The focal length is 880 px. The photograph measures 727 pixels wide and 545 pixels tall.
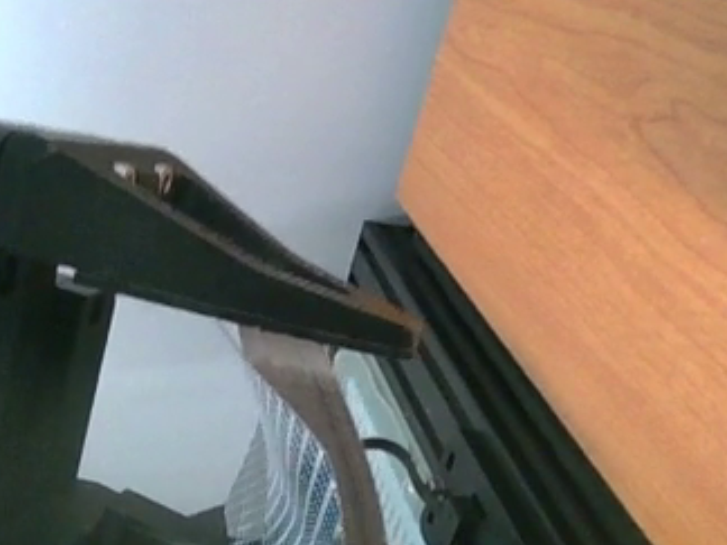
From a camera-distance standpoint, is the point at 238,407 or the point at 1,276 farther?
the point at 238,407

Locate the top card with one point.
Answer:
[324, 436]

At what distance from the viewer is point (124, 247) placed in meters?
0.151

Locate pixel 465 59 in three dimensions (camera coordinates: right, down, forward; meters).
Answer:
(0.054, -0.113, 0.470)

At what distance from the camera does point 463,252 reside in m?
0.451

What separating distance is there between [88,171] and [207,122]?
0.402m

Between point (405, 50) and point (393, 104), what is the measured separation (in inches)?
1.37

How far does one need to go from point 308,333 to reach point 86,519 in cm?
8.3

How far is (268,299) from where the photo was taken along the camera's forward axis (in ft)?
0.514

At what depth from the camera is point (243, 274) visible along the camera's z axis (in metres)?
0.156

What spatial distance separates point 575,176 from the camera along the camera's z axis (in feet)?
1.201

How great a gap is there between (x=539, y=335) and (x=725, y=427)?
113mm

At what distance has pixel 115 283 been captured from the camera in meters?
0.152

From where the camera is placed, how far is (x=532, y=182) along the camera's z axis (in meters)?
0.395

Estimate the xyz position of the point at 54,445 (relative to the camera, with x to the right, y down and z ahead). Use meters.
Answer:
(-0.071, 0.040, 0.199)

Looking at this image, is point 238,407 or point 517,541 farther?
point 238,407

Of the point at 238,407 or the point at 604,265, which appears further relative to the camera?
the point at 238,407

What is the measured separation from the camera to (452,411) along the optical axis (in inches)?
17.83
